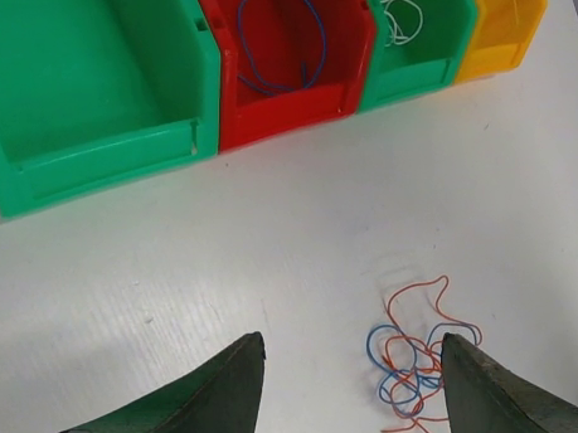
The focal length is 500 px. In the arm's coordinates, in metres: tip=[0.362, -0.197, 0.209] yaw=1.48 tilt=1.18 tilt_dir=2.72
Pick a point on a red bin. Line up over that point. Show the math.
Red bin: at (296, 62)
Where the gripper would land: (161, 360)
Offset right in the picture: about 0.079 m
Offset up in the picture: about 0.225 m
Picture right, in the arm's axes = (cos(yaw), sin(yaw)) = (cos(1.48), sin(1.48)) = (0.091, 0.996)
Picture up, in the arm's axes = (-sin(yaw), cos(yaw)) = (-0.996, 0.091)
Move = offset right * picture right + offset up * picture up = 0.079 * (0.091, 0.996) + 0.225 * (-0.996, 0.091) = (-0.217, 0.099) m
New position = tip + move = (0.362, -0.197) + (-0.217, 0.099) = (0.145, -0.098) m
Distance to move = sqrt((-0.217)^2 + 0.099^2) = 0.239 m
Lined up before moving (within 0.02 m)? 0.239 >= 0.02, so no
